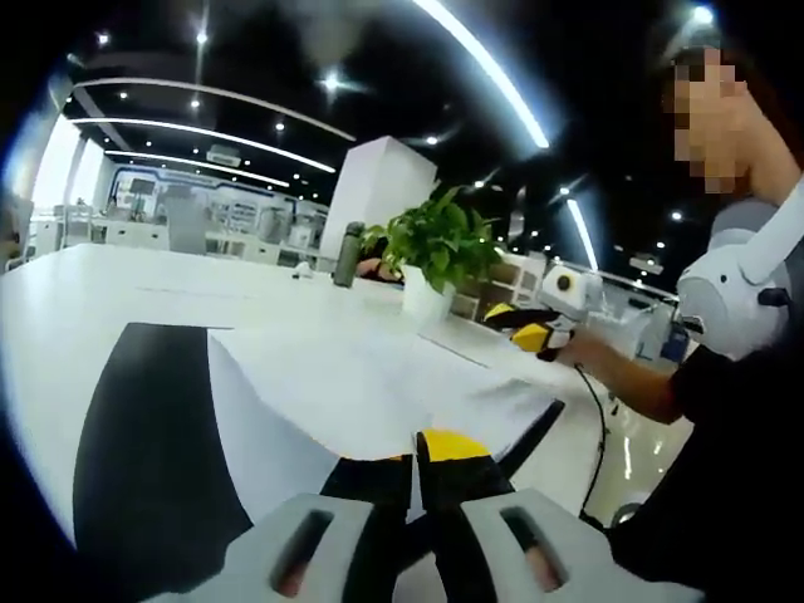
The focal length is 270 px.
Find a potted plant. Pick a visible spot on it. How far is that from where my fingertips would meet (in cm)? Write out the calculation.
Where the fingertips would meet: pixel (405, 409), depth ≈ 12.4 cm
Potted plant: pixel (440, 244), depth ≈ 61.0 cm
Ahead = object depth - fingertip depth = 61.0 - 12.4 = 48.6 cm
Right of the fingertips ≈ 7.2 cm
Down from the fingertips ≈ -19.6 cm
Straight-line distance = √(ahead² + right² + down²) = √(48.6² + 7.2² + (-19.6)²) = 52.9 cm
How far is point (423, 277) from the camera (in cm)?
66.7
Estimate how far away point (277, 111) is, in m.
2.778
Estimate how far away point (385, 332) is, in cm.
48.2
